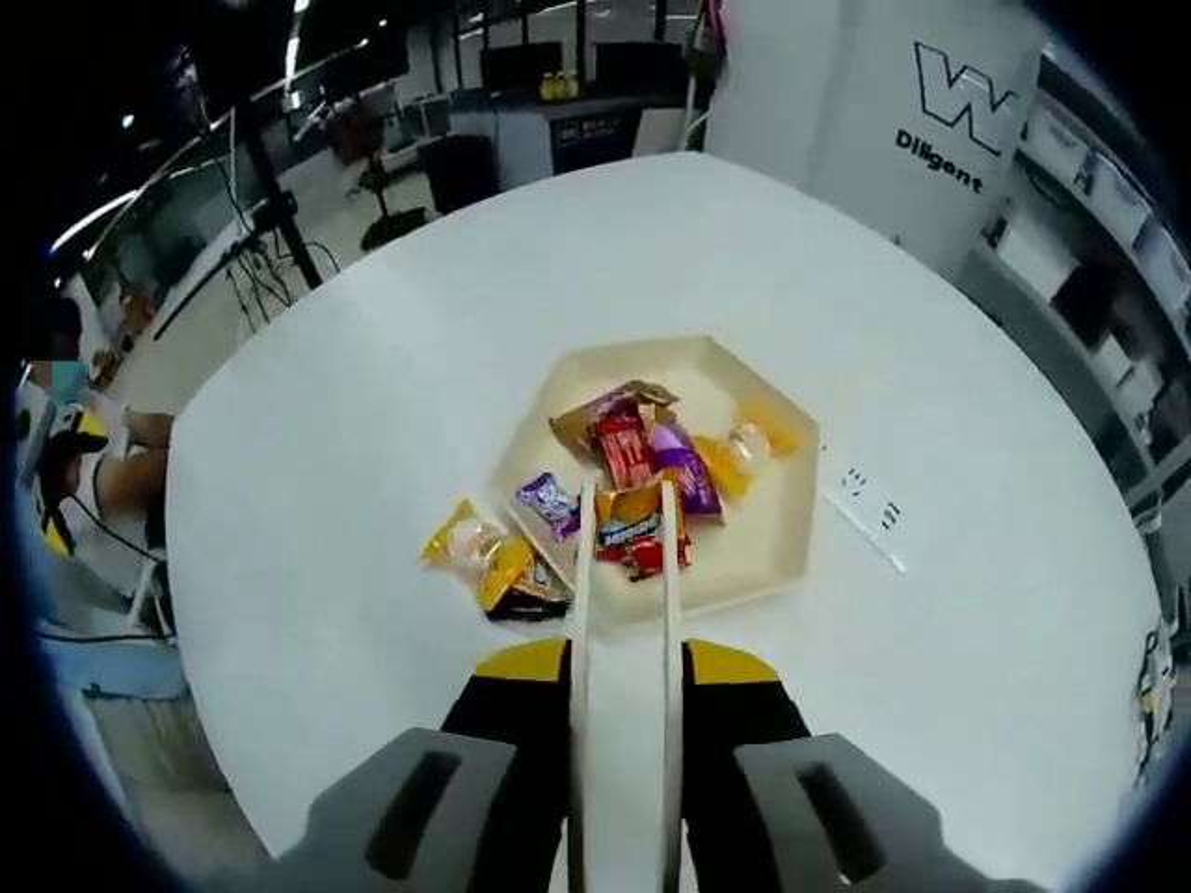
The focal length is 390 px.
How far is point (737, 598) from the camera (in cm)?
19.7
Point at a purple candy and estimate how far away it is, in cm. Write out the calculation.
Position in the image: (672, 447)
Endpoints: (655, 425), (706, 513)
Apparent size = √((706 - 655)² + (513 - 425)²) = 102 px
Real size ≈ 6.5 cm
Distance = focal length · real size / apparent size = 390 · 6.5 / 102 = 24.9 cm
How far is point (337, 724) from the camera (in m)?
0.169
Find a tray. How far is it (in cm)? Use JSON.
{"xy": [741, 559], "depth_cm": 23.1}
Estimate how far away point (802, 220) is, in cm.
51.3
